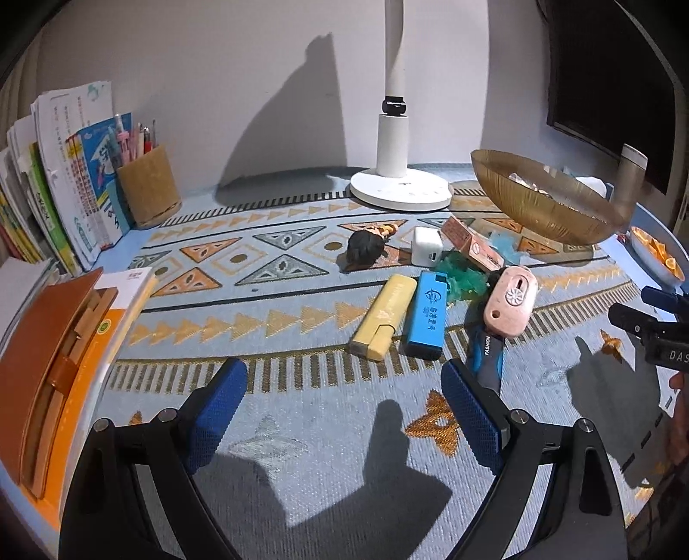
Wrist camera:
lens-to-pink oval gadget near [510, 306] distance: 15.8 cm
distance from camera to the black figurine near [366, 248]: 22.0 cm
the white charger cube near [426, 248] z distance from camera: 22.4 cm
the small orange carton near [476, 244] depth estimate: 19.5 cm
camera depth of the yellow lighter near [383, 317]: 17.8 cm
the dark strip marked FASHION near [489, 358] vs the spot at [285, 464] nearer: the spot at [285, 464]
depth at the spot at [395, 259]: 24.8 cm
